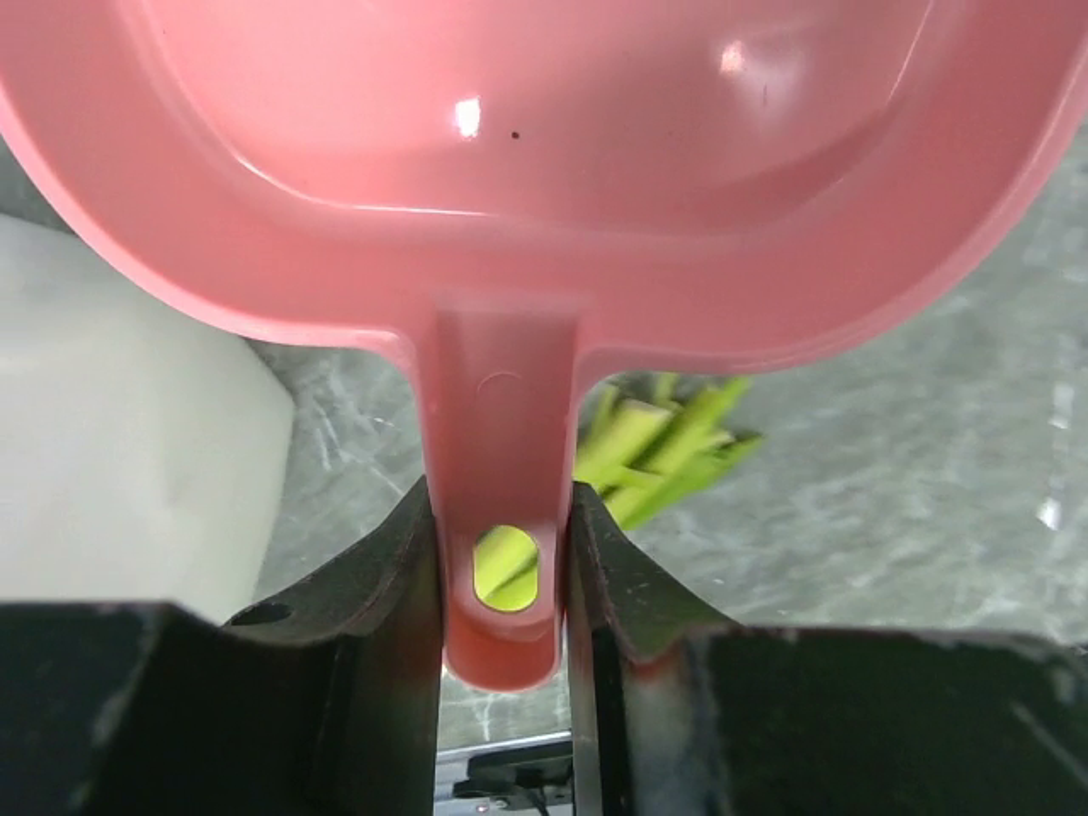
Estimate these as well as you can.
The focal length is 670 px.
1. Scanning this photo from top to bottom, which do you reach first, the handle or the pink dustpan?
the pink dustpan
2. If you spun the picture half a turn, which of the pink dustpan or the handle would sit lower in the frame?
the pink dustpan
